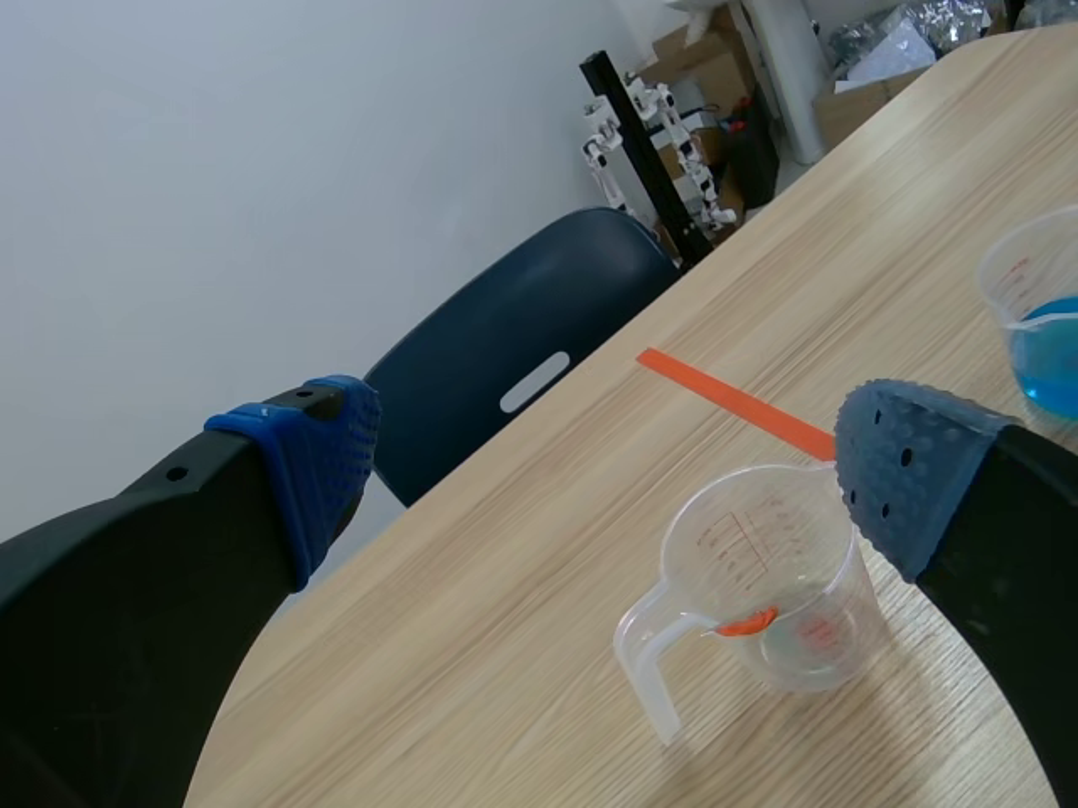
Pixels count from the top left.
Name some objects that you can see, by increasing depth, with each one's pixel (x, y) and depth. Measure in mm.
1. clear plastic measuring cup: [1028, 280]; 368 mm
2. clear plastic measuring cup: [767, 561]; 369 mm
3. orange tape strip: [814, 441]; 440 mm
4. dark blue chair: [581, 278]; 800 mm
5. cardboard box: [839, 115]; 2072 mm
6. cardboard box: [721, 27]; 2176 mm
7. cardboard box: [709, 63]; 2192 mm

